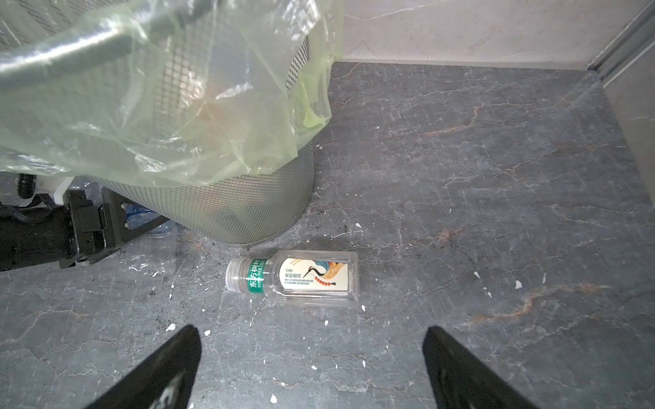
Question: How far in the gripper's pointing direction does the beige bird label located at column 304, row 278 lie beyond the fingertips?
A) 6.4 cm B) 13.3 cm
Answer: B

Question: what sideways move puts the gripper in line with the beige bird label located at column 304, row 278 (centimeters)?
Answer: 0.7 cm left.

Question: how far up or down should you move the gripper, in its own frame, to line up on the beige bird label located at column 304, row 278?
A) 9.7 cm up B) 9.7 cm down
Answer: B

